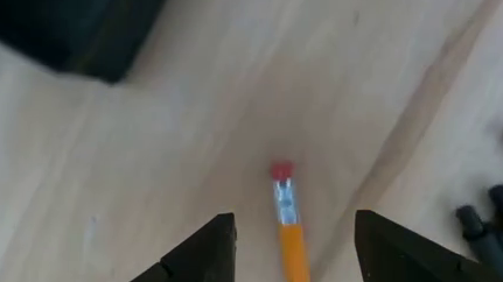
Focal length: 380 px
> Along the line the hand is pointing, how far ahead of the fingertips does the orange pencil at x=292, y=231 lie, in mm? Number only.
14
